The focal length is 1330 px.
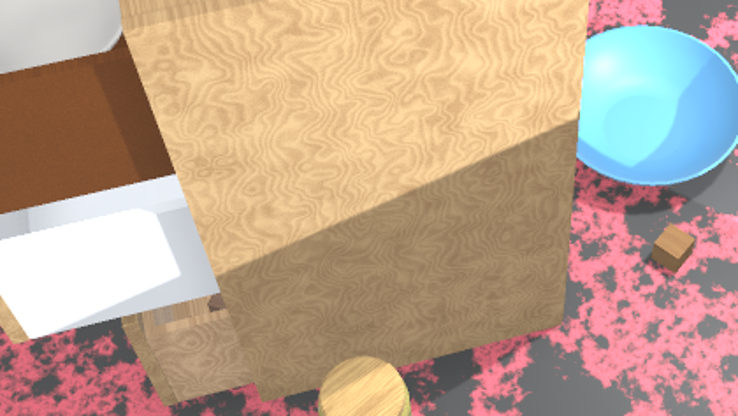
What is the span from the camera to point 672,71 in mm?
1321

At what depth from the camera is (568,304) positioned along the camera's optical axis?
3.979ft

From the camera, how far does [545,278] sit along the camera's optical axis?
1.119 metres

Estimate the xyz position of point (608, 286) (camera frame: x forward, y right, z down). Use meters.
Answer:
(1.218, 0.222, 0.074)

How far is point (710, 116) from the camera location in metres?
1.290

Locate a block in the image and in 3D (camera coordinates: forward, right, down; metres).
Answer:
(673, 248), at (1.202, 0.279, 0.038)

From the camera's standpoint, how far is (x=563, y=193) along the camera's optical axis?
100.9 centimetres

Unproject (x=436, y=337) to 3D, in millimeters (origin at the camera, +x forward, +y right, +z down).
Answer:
(1165, 59, 113)

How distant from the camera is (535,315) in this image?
3.848 ft

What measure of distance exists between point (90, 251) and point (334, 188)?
0.179 metres

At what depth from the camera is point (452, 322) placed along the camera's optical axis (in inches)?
45.13

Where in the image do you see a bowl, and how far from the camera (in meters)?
(41, 13), 0.979 meters

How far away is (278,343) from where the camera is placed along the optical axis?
1.104 m
